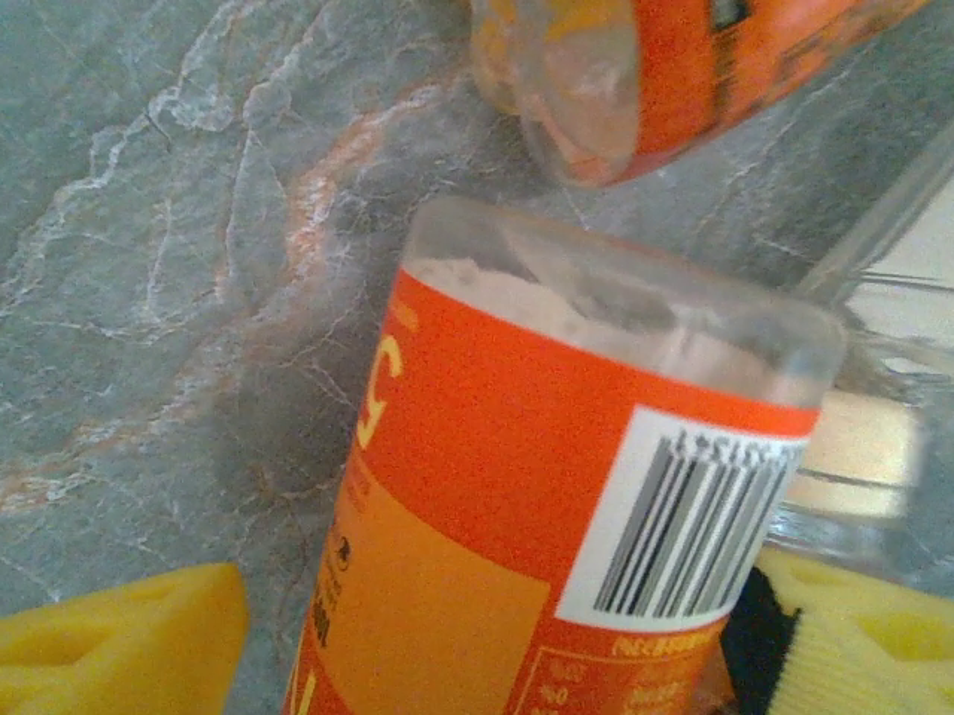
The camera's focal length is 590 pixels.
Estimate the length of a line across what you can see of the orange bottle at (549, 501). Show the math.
Real size ≈ 4.9 cm
Endpoints: (351, 450), (756, 555)
Size in pixels = sqrt((756 - 351)^2 + (555 - 450)^2) = 418 px
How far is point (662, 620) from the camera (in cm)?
6.0
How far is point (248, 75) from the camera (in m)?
0.099
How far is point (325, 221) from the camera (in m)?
0.106
